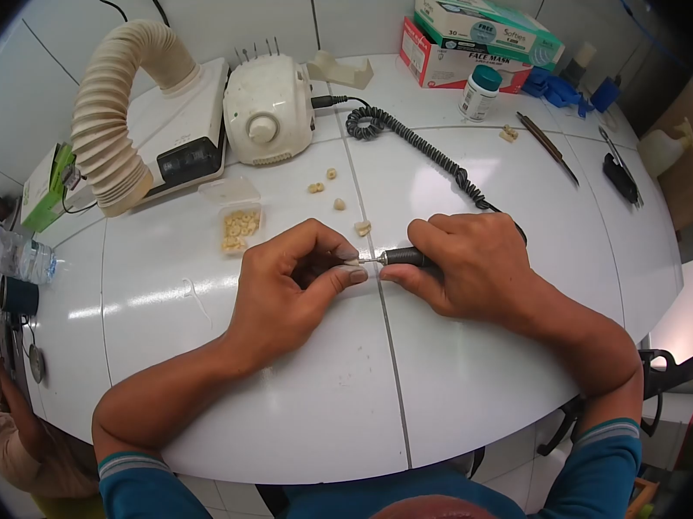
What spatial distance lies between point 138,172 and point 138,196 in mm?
22

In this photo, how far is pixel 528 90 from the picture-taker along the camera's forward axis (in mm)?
323

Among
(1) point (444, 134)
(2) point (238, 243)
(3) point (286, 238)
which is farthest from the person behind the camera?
(1) point (444, 134)

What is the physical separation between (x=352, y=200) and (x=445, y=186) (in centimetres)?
11.4

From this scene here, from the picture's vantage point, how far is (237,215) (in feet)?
0.92

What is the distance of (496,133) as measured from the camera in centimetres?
30.8

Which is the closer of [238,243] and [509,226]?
[509,226]

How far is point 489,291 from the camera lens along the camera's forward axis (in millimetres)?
200

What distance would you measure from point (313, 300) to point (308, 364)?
0.270 feet

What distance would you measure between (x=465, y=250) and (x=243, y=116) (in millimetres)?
260

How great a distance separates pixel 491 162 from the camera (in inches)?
11.58

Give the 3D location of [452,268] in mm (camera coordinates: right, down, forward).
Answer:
(85, 7, 203)

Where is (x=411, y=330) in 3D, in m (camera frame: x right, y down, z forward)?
(0.065, 0.071, 0.255)

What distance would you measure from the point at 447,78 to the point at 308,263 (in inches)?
13.39

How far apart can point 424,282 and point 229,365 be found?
0.599 ft

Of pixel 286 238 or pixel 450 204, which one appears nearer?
pixel 286 238

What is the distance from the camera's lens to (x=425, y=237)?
0.727 feet

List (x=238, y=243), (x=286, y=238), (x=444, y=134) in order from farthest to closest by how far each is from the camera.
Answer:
(x=444, y=134) > (x=238, y=243) > (x=286, y=238)

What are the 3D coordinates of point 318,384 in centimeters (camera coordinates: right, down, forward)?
(-2.7, 12.5, 24.4)

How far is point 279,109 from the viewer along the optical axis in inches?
9.78

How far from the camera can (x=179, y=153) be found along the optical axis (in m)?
0.24

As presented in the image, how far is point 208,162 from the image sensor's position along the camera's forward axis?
255 mm
